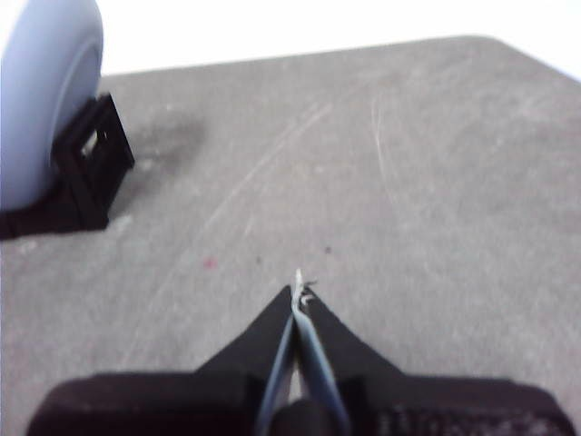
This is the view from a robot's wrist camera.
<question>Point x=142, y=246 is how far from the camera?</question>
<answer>Looks like 329 millimeters.</answer>
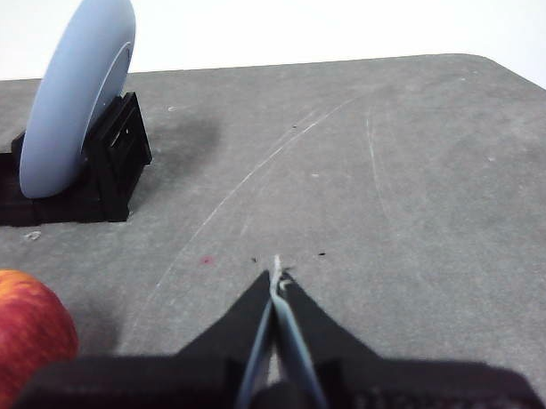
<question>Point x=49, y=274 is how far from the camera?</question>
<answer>Looks like 306 millimeters.</answer>
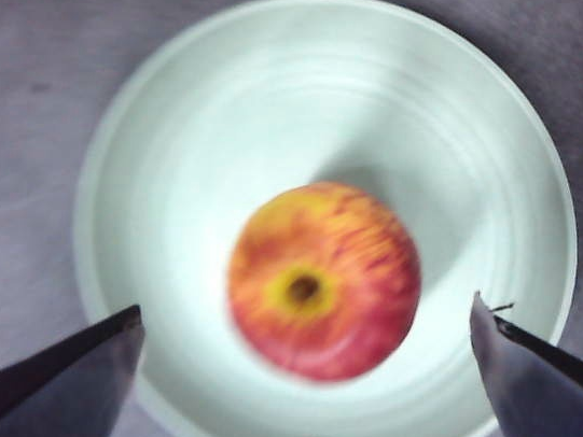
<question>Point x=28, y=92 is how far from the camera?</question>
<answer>Looks like 239 millimeters.</answer>
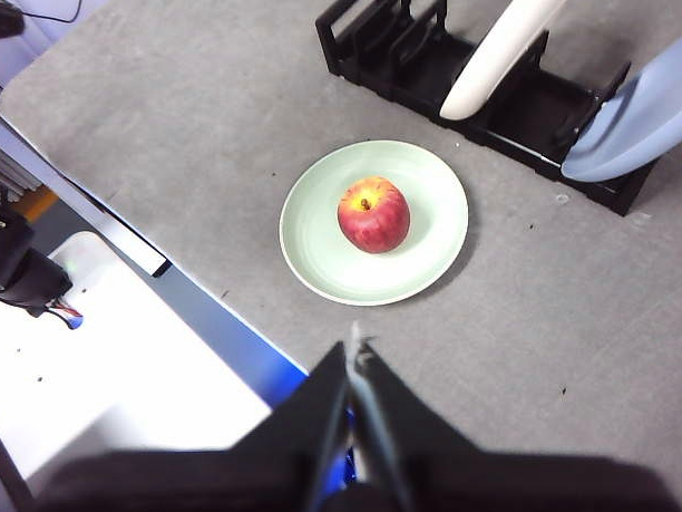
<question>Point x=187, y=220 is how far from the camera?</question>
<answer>Looks like 602 millimeters.</answer>
